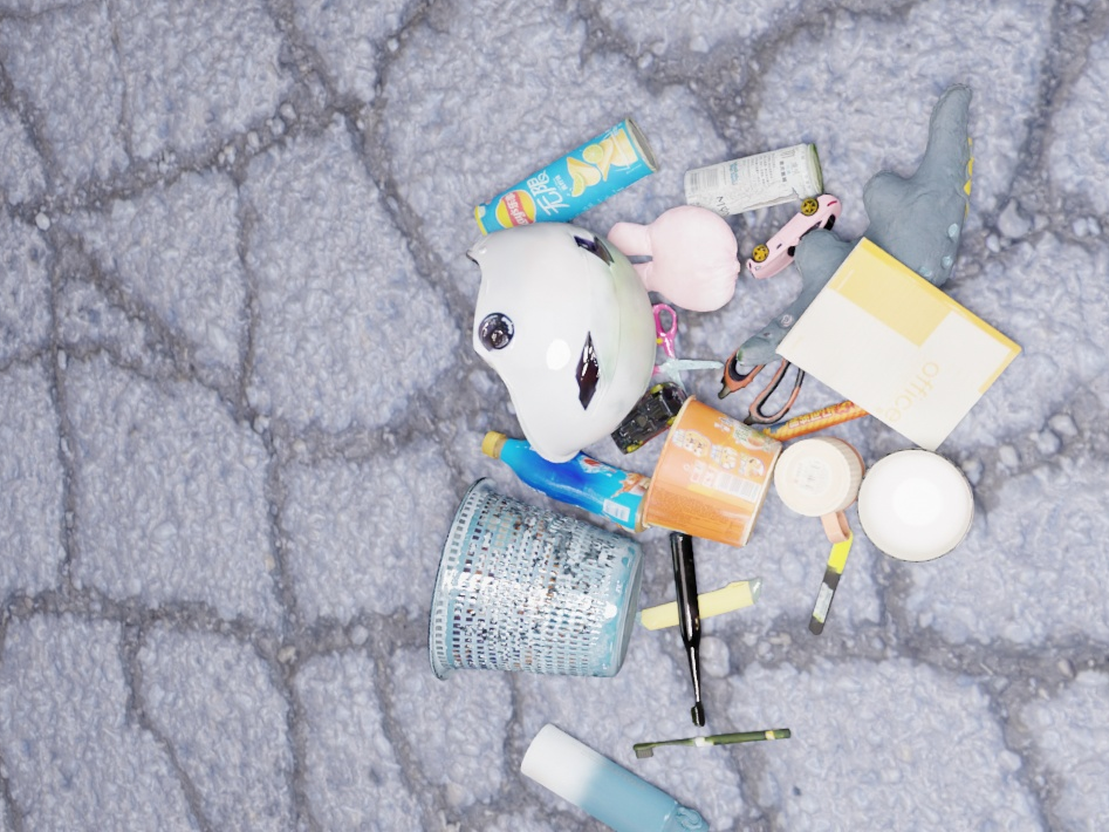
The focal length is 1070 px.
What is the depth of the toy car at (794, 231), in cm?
116.4
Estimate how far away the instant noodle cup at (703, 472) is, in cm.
114.7
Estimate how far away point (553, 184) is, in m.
1.206
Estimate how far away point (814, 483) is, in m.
1.084
